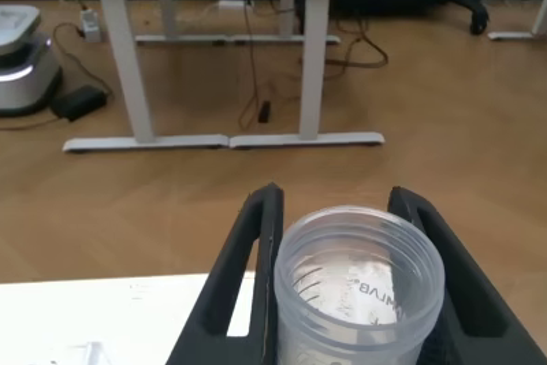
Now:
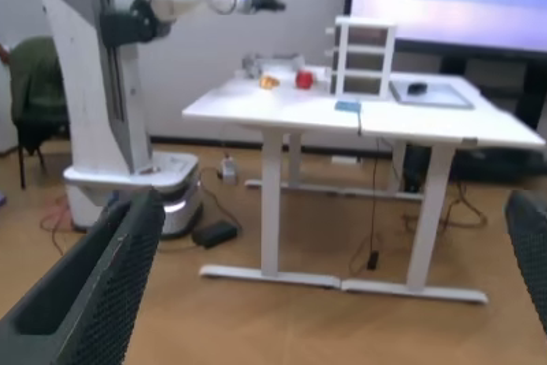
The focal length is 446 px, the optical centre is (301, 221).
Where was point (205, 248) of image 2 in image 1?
[69, 120]
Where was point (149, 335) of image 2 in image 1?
[7, 227]
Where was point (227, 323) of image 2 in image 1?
[100, 200]
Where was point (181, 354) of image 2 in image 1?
[47, 242]
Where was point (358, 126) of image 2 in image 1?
out of view
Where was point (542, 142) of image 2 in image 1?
out of view
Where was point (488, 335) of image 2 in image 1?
[385, 176]
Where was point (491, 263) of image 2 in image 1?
[390, 102]
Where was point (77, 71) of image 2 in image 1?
out of view
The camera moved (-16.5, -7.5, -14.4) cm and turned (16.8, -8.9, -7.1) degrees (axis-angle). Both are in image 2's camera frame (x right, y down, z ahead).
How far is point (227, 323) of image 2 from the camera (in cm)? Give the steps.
Match in image 1: (100, 200)
Lens distortion: small
Corrected for the turn = (100, 200) rotated by (-16.8, 8.9, 7.1) degrees = (171, 310)
Parallax in x = 171 - 227 = -56 px
Pixels from centre = 171 - 301 = -130 px
Depth = (focal length × move right - pixels from centre × move ahead) / parallax = (446 × (-16.5) - (-130) × (-14.4)) / (-56) = (-7359 - 1872) / (-56) = -9231 / (-56) = 164.8 cm
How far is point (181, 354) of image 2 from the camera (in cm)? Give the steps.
Match in image 1: (47, 242)
Lens distortion: small
Corrected for the turn = (47, 242) rotated by (-16.8, 8.9, 7.1) degrees = (114, 345)
Parallax in x = 114 - 181 = -67 px
Pixels from centre = 114 - 301 = -187 px
Depth = (focal length × move right - pixels from centre × move ahead) / parallax = (446 × (-16.5) - (-187) × (-14.4)) / (-67) = (-7359 - 2692.8) / (-67) = -10051.8 / (-67) = 150.0 cm
